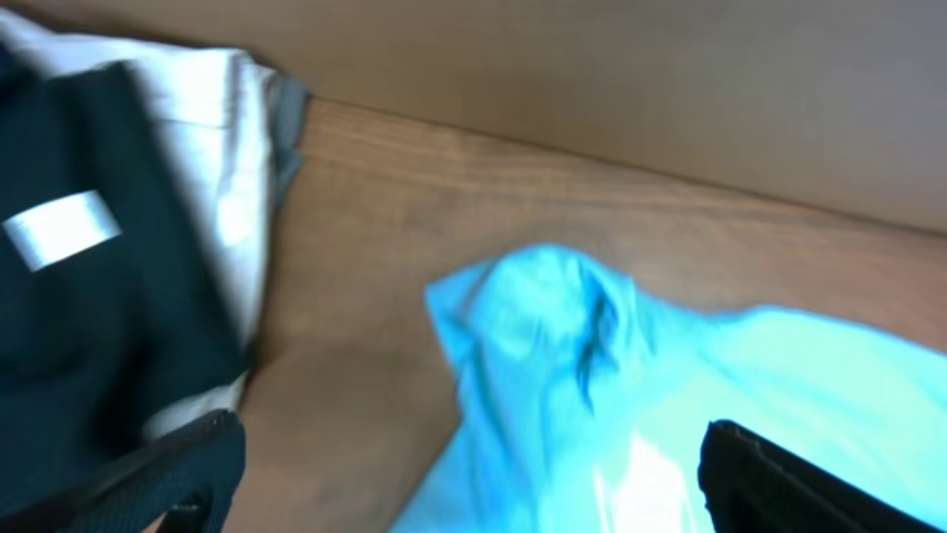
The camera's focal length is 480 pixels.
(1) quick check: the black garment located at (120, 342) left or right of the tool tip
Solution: Easy: left.
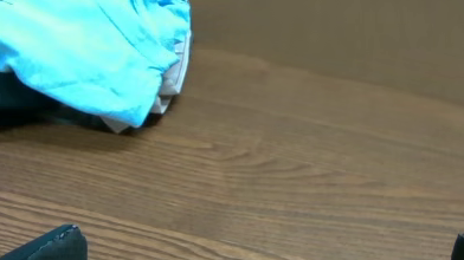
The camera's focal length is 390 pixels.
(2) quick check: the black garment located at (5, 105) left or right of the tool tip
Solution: Easy: left.
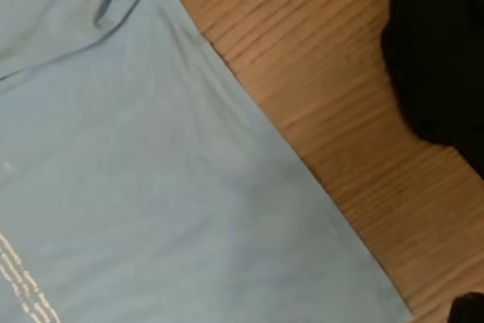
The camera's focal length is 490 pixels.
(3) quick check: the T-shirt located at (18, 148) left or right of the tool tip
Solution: Easy: left.
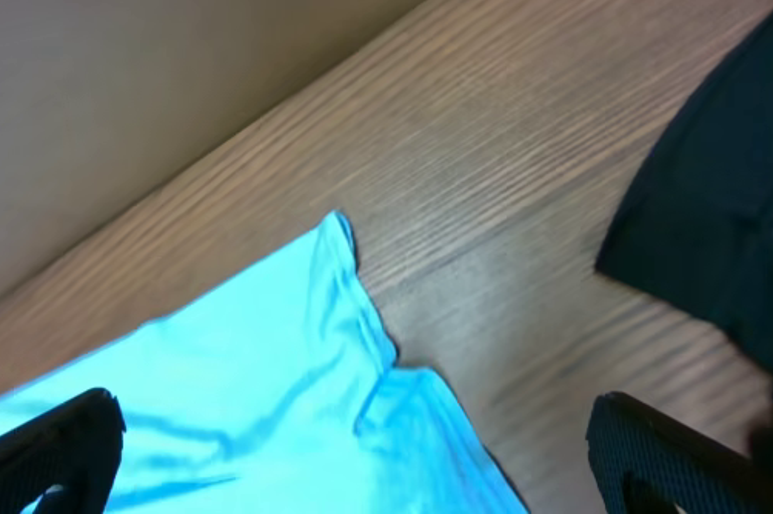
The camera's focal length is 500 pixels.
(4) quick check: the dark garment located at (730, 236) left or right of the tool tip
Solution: Easy: right.
